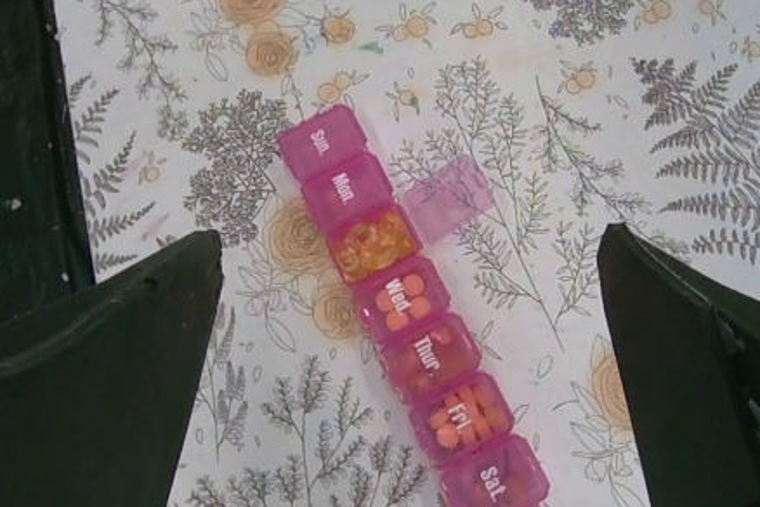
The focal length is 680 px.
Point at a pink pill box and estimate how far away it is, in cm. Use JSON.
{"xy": [406, 294], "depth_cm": 30.2}
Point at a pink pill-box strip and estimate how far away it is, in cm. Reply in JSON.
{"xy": [491, 476], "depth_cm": 27.5}
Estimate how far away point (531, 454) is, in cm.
27.8
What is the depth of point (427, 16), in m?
0.38
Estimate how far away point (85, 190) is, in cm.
35.5
